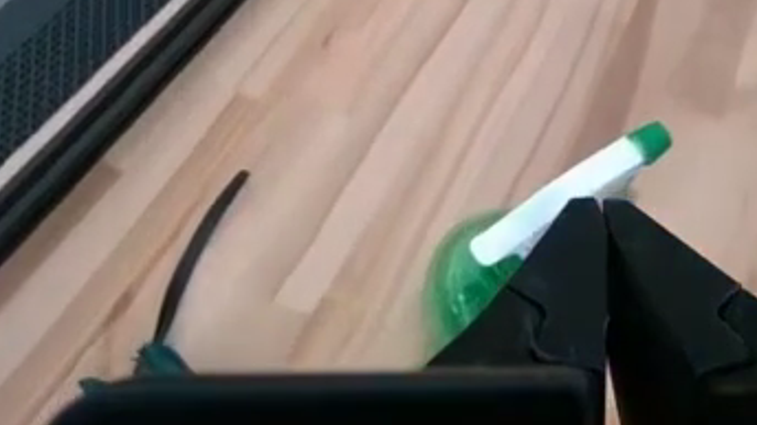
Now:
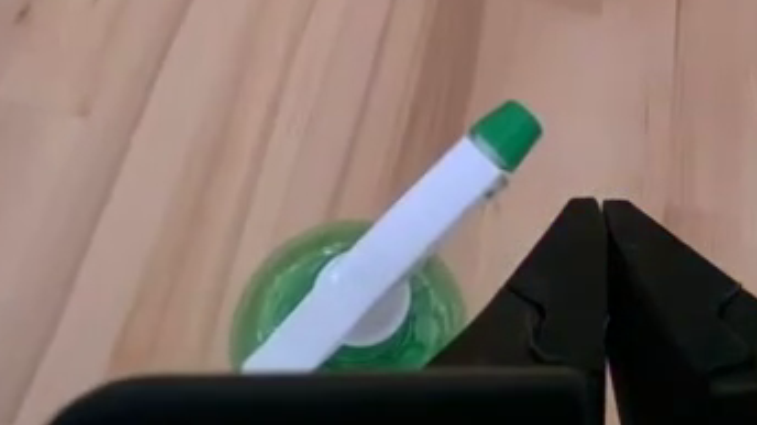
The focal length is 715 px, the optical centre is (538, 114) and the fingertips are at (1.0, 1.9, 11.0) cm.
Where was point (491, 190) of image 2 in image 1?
[631, 175]
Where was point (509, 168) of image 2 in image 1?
[647, 162]
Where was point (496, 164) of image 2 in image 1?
[640, 155]
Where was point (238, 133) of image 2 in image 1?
[448, 143]
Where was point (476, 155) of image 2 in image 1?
[629, 148]
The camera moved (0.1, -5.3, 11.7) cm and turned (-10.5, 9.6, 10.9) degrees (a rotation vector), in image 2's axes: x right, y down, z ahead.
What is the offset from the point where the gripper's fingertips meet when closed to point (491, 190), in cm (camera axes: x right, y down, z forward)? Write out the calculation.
Same point in image 1: (631, 175)
Lens distortion: small
Without the rotation = (631, 175) rotated by (10.5, -9.6, -10.9) degrees = (508, 37)
Disparity in y = 37 - 190 = -153 px
Pixels from centre = 37 - 114 = -77 px
Depth = (focal length * move down - pixels from centre * move ahead) / disparity = (715 * (-5.3) - (-77) * 11.7) / (-153) = (-3789.5 - (-900.9)) / (-153) = -2888.6 / (-153) = 18.9 cm
Right of the camera = (x - centre x) * depth / focal length = (491 - 538) * 18.9 / 715 = -1.2 cm
Down from the camera = (y - centre y) * depth / focal length = (190 - 114) * 18.9 / 715 = 2.0 cm
From the fingertips = (right, down, depth) - fingertips = (-1.2, 2.0, 18.9) - (1.0, 1.9, 11.0) = (-2.2, 0.1, 7.9) cm
Between the fingers? no
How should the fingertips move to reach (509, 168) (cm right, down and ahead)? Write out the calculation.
Same point in image 1: (647, 162)
Lens distortion: small
Without the rotation = (647, 162) rotated by (10.5, -9.6, -10.9) degrees = (522, 21)
Disparity in y = 21 - 168 = -147 px
Pixels from centre = 21 - 114 = -93 px
Depth = (focal length * move down - pixels from centre * move ahead) / disparity = (715 * (-5.3) - (-93) * 11.7) / (-147) = (-3789.5 - (-1088.1)) / (-147) = -2701.4 / (-147) = 18.4 cm
Right of the camera = (x - centre x) * depth / focal length = (509 - 538) * 18.4 / 715 = -0.7 cm
Down from the camera = (y - centre y) * depth / focal length = (168 - 114) * 18.4 / 715 = 1.4 cm
From the fingertips = (right, down, depth) - fingertips = (-0.7, 1.4, 18.4) - (1.0, 1.9, 11.0) = (-1.7, -0.5, 7.4) cm
Between the fingers? no
